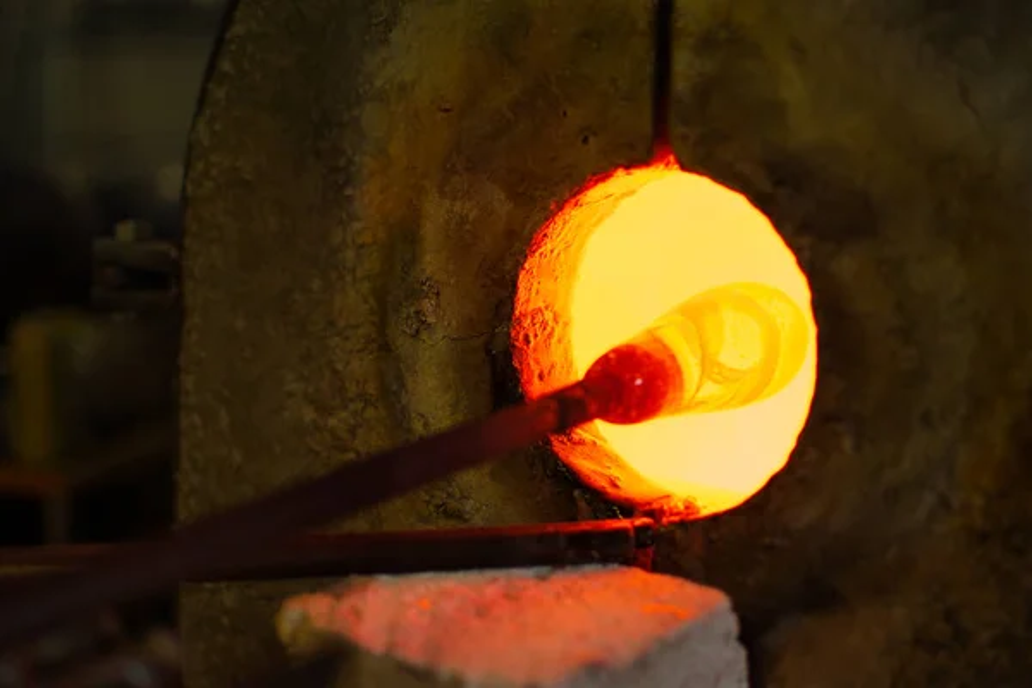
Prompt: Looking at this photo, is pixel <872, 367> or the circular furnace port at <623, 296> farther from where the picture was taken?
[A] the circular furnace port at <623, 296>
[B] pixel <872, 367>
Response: A

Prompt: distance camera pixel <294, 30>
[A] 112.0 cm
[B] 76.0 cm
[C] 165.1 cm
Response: A

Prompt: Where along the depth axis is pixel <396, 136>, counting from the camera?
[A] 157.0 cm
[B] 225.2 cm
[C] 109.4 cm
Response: C

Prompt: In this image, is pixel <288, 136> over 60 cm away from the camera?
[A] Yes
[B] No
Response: A

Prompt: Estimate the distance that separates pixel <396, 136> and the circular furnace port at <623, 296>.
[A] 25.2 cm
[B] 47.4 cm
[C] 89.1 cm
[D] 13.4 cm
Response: A

